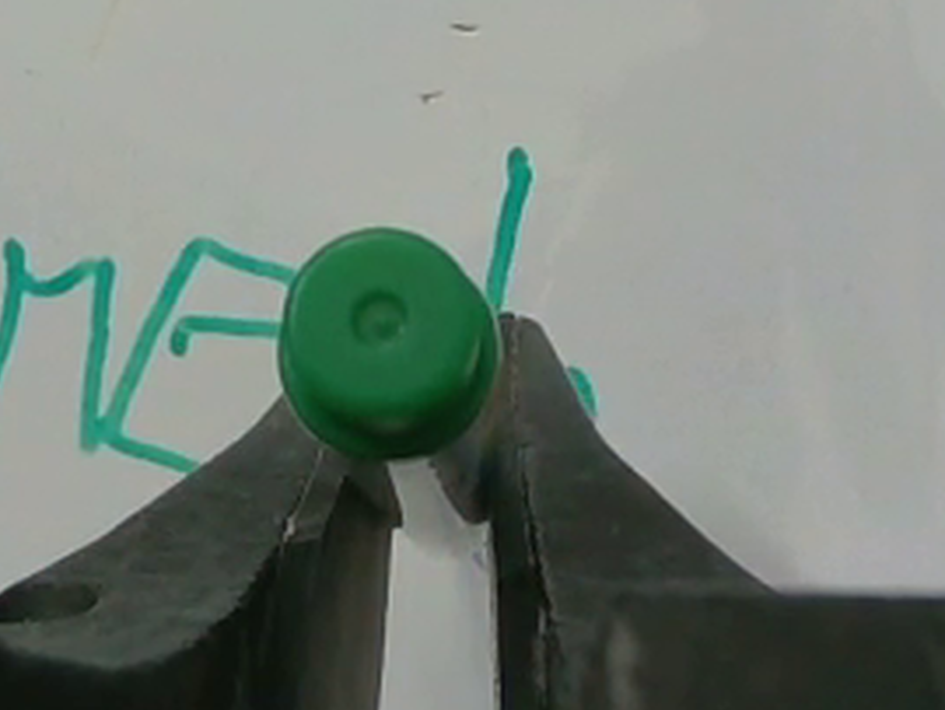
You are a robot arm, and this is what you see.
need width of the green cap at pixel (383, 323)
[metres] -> Around 0.015 m across.
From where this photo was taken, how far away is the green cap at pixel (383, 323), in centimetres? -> The camera is 9.6 cm from the green cap at pixel (383, 323).
